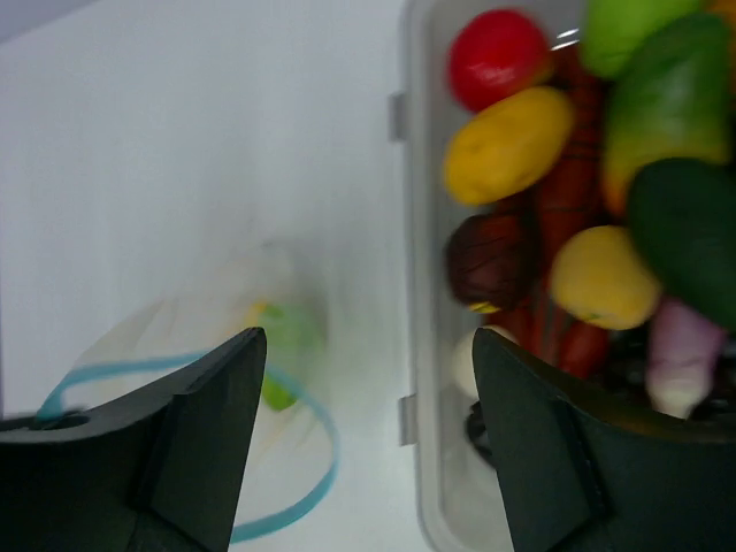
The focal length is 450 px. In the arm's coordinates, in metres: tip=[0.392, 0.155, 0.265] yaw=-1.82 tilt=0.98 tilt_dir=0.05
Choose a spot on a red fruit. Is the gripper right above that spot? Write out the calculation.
Red fruit: at (499, 54)
Going straight down, the gripper lands at: (482, 316)
Gap right in the picture: about 0.022 m
Gap up in the picture: about 0.180 m
Picture right, in the arm's axes = (cos(yaw), sin(yaw)) = (cos(-1.82), sin(-1.82)) = (-0.247, -0.969)
Picture up, in the arm's axes = (-sin(yaw), cos(yaw)) = (0.969, -0.247)
Move = gap right * picture right + gap up * picture up = 0.022 * (-0.247, -0.969) + 0.180 * (0.969, -0.247) = (0.169, -0.066) m
Goal = tip + move = (0.392, 0.155) + (0.169, -0.066) = (0.561, 0.089) m
Distance to move = sqrt(0.169^2 + (-0.066)^2) = 0.181 m
Lined up (within 0.02 m)? 0.181 >= 0.02, so no
